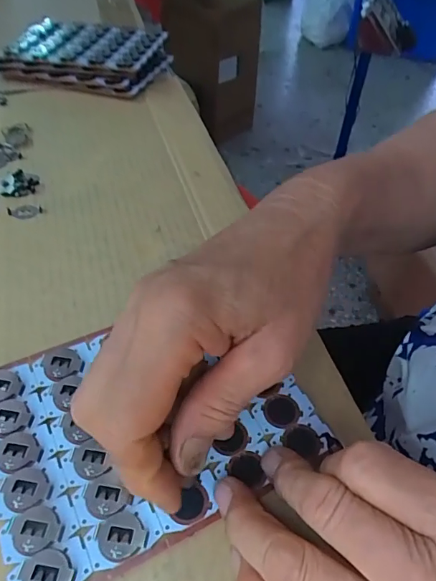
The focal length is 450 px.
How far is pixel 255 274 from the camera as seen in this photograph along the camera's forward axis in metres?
0.166

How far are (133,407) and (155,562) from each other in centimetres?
7.4

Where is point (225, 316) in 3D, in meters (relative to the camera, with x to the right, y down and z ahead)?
(0.003, 0.009, 0.160)

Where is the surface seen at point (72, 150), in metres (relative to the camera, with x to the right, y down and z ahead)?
(-0.125, -0.120, 0.389)

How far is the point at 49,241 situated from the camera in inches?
12.10

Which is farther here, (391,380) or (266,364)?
(391,380)

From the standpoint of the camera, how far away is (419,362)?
0.900ft

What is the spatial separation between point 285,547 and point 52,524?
0.098 metres

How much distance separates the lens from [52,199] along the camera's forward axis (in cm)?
33.9

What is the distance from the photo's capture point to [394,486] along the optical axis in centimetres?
14.4

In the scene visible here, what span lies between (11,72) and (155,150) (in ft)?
0.653

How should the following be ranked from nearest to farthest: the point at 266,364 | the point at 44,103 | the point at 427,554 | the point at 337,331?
1. the point at 427,554
2. the point at 266,364
3. the point at 44,103
4. the point at 337,331

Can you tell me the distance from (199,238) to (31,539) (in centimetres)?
20.3

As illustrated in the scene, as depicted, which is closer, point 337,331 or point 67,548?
point 67,548

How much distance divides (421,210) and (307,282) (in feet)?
0.474

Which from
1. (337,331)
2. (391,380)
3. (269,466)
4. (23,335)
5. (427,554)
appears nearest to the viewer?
(427,554)

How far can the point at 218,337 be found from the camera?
160 mm

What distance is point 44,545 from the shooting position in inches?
7.08

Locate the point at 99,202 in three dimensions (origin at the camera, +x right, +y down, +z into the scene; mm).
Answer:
(-88, -66, 336)

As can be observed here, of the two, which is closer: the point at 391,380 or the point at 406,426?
the point at 406,426

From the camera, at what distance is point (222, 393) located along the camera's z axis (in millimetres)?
176

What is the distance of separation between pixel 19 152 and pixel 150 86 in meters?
0.164

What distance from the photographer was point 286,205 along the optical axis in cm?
19.3
